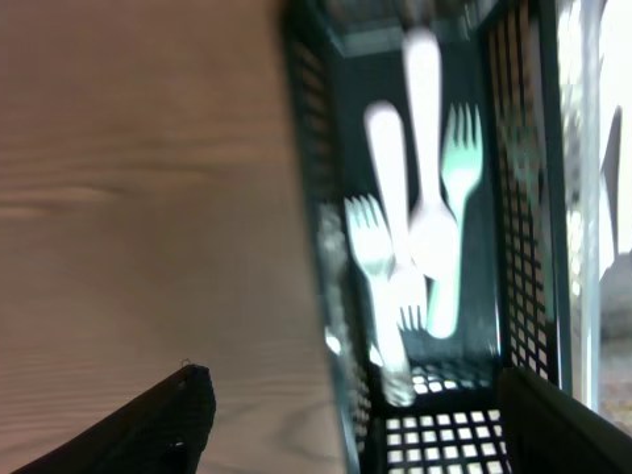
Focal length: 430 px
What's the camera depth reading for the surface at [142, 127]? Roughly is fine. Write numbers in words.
Thirty-two centimetres
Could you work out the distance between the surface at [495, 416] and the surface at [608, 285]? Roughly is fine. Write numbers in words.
Twelve centimetres
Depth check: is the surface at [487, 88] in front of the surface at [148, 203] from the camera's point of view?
Yep
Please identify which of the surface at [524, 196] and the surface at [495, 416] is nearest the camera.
The surface at [524, 196]
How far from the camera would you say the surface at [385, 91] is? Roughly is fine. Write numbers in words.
Twenty-eight centimetres
